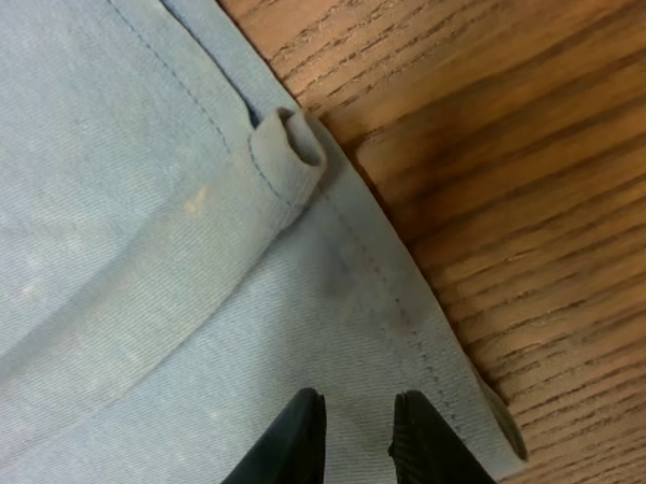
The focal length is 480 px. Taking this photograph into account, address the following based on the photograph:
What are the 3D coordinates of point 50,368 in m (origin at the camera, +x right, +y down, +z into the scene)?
(-0.080, 0.037, 0.146)

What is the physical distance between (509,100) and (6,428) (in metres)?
0.175

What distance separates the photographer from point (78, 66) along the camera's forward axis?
0.388 ft

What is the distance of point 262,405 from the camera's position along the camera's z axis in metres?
0.137

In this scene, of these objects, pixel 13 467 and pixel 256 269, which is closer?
pixel 256 269

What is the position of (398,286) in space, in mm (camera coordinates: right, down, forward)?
(19, 11, 119)

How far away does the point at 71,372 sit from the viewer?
0.145 m

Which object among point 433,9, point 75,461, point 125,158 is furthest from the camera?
point 75,461

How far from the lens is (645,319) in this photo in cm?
11.2

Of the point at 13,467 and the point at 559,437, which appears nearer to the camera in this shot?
the point at 559,437

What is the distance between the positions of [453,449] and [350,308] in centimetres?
5.9

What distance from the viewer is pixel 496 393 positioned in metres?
0.125

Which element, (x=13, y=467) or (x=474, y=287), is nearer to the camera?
(x=474, y=287)

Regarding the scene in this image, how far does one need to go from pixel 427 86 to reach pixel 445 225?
0.108 ft

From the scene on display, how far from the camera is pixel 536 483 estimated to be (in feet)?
0.430

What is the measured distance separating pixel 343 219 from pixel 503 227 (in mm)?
39

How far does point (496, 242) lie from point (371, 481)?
0.257 feet

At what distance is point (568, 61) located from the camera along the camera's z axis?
0.099 m

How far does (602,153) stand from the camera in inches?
4.06

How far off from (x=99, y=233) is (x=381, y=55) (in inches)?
3.37

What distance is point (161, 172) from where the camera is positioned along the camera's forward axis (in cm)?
12.2

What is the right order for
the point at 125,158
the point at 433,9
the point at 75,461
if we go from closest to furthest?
the point at 433,9 < the point at 125,158 < the point at 75,461

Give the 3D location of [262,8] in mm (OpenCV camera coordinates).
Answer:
(-13, -52, 107)
